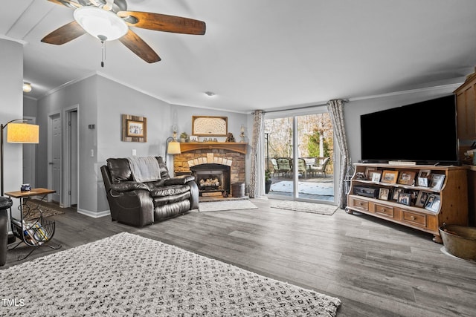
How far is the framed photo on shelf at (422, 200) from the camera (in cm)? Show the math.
Edge pixels: (424, 191), (419, 207)
True span ≈ 23.4 cm
Span in the image = √((424 − 419)² + (207 − 191)²) = 17 px
Focal length ≈ 220 px
Distance = focal length × true span / span in the image = 220 × 23.4 / 17 = 302.8 cm
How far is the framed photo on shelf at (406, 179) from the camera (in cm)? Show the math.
Edge pixels: (398, 178), (415, 178)
True span ≈ 25.8 cm
Span in the image = 415 − 398 = 17 px
Distance = focal length × true span / span in the image = 220 × 25.8 / 17 = 333.9 cm
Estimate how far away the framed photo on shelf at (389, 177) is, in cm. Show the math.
Edge pixels: (381, 177), (398, 176)
True span ≈ 27.5 cm
Span in the image = √((398 − 381)² + (177 − 176)²) = 17 px
Distance = focal length × true span / span in the image = 220 × 27.5 / 17 = 355.9 cm
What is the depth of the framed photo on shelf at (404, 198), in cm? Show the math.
Edge pixels: (397, 199), (411, 199)
True span ≈ 19.9 cm
Span in the image = 411 − 397 = 14 px
Distance = focal length × true span / span in the image = 220 × 19.9 / 14 = 312.7 cm
